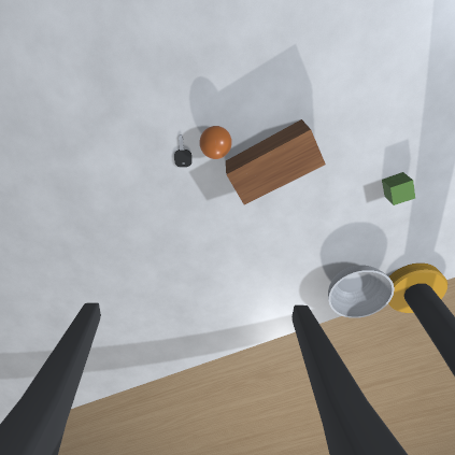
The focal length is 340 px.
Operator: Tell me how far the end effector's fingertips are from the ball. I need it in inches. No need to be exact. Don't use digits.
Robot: Eleven inches.
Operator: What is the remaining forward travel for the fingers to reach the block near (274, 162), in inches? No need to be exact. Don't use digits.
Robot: Eleven inches.
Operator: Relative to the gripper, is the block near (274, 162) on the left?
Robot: Nope.
